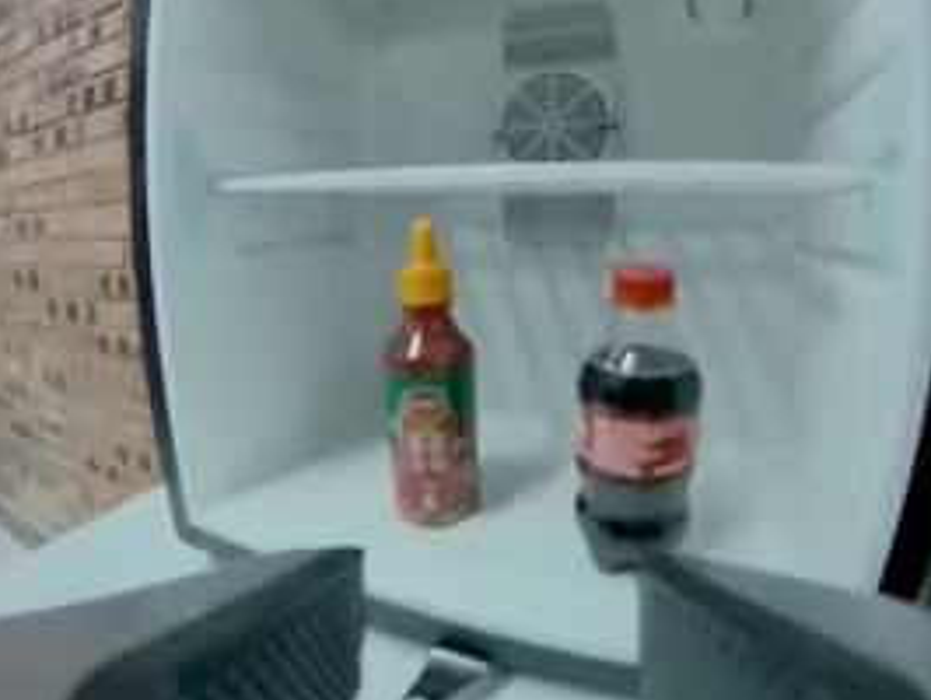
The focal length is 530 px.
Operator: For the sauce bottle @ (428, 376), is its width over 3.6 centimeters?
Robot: Yes.
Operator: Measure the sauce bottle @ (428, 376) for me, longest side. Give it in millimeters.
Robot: close to 178 millimeters
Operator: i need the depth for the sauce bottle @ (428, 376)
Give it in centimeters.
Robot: Estimated at 28.4 centimeters.
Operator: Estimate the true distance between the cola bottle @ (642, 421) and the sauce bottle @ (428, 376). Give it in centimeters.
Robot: The distance is about 11.8 centimeters.
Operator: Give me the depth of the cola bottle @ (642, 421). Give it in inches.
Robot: It's roughly 8.9 inches from the lens.
